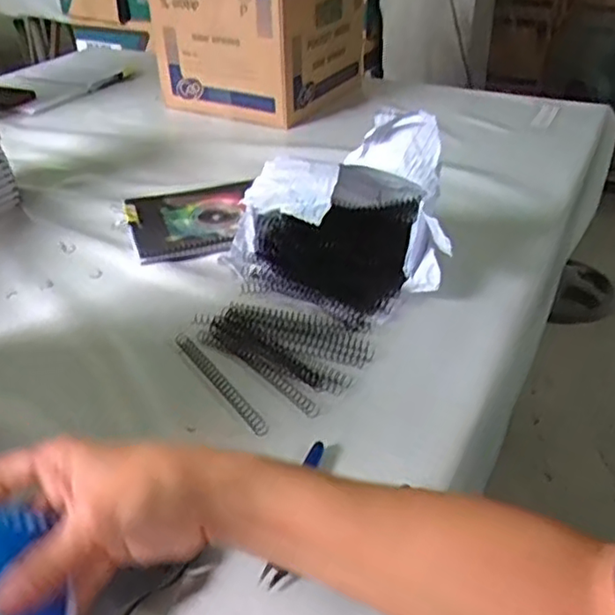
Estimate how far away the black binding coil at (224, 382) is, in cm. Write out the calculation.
Edges: (178, 335), (266, 433)
Real span ≈ 11.8 cm
Span in pixels = √((266 - 178)² + (433 - 335)²) = 132 px
Focal length ≈ 660 px
Depth = focal length × real span / span in pixels = 660 × 11.8 / 132 = 59.0 cm
